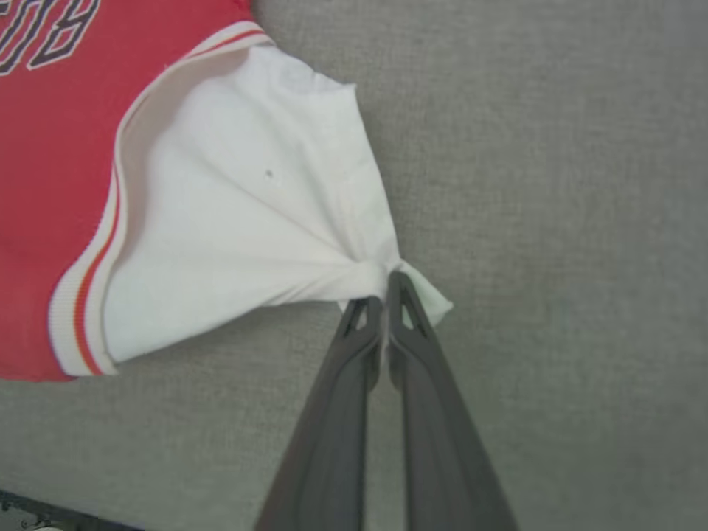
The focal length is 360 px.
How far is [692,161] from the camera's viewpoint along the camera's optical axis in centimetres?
14.4

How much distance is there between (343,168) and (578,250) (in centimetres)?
10.1

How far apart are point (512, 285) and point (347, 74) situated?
12.0 cm

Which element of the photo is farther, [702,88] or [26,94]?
[26,94]

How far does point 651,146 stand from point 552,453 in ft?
0.452

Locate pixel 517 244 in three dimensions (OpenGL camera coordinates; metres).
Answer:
(0.067, 0.009, -0.143)

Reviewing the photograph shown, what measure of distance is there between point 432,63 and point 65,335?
19.5cm

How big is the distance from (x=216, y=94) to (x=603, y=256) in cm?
17.7

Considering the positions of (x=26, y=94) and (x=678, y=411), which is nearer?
(x=678, y=411)

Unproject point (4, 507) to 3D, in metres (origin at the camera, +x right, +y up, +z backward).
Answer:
(-0.156, -0.108, -0.159)

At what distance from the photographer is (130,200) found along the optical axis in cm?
15.3

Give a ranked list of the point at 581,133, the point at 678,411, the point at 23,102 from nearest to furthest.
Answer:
1. the point at 678,411
2. the point at 581,133
3. the point at 23,102

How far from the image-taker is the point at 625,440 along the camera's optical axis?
0.126 meters

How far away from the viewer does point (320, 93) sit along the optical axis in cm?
14.8

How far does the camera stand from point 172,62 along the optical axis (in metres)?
0.163

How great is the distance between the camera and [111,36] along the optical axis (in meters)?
0.173

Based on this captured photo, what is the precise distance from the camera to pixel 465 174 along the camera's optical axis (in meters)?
0.151

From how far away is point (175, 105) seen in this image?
160mm

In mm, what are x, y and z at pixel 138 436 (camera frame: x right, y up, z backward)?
(-88, -70, -150)

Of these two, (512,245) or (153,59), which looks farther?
(153,59)

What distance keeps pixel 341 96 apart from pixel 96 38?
0.129m

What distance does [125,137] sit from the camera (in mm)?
156

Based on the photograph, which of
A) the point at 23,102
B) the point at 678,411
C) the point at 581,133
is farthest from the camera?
the point at 23,102
